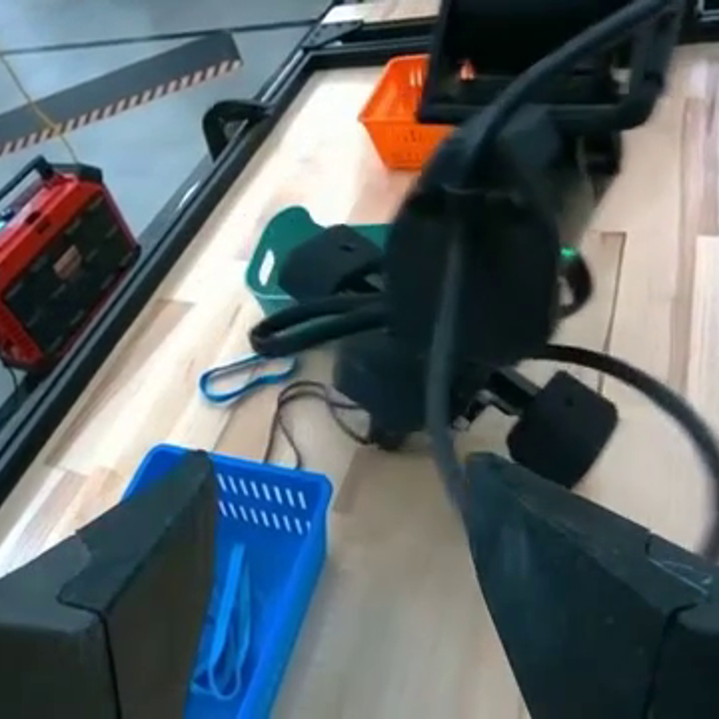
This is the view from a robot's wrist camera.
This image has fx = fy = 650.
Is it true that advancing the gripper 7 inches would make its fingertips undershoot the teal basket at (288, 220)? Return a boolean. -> true
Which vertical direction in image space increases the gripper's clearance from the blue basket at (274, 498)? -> up
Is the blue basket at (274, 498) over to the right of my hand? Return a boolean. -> false
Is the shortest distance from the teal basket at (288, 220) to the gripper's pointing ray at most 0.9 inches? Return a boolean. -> true
